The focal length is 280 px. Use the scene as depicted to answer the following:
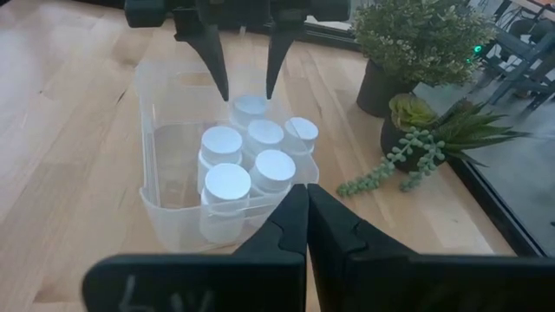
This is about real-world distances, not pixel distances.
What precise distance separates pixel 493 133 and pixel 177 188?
0.360m

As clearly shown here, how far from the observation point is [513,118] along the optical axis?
2.906 meters

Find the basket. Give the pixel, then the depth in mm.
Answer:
[165, 156], 317 mm

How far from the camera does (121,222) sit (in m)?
0.251

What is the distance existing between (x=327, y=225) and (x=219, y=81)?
0.746 ft

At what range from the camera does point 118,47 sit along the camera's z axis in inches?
18.01

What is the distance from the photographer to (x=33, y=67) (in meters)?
0.373

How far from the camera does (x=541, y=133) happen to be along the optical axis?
2.783m

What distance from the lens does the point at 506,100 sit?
10.494ft

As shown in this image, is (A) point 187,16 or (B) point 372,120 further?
(B) point 372,120

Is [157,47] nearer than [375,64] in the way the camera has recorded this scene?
No

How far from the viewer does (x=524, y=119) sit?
2.943 metres

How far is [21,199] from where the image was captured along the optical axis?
0.244m

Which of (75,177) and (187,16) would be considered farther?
(75,177)

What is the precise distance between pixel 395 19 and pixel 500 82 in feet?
12.292

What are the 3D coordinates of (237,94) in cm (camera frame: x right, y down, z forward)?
(-5.1, -8.0, 35.9)

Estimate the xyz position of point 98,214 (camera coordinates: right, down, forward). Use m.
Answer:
(-0.161, 0.052, 0.251)

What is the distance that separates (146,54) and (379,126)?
1.318ft
